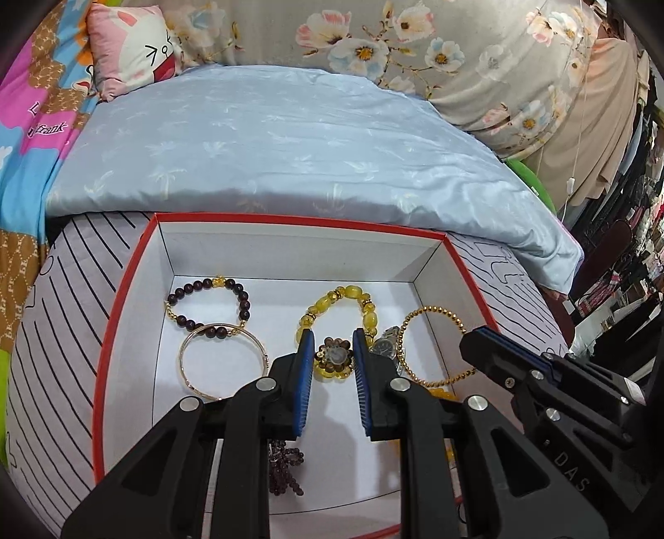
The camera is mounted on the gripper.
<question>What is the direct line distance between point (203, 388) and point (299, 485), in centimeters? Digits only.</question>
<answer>8.6</answer>
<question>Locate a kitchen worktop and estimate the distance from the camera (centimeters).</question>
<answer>not found</answer>
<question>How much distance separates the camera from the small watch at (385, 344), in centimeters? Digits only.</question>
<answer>18.0</answer>
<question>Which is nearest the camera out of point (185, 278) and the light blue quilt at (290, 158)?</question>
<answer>point (185, 278)</answer>
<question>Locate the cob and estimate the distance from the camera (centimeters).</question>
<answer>cob not found</answer>
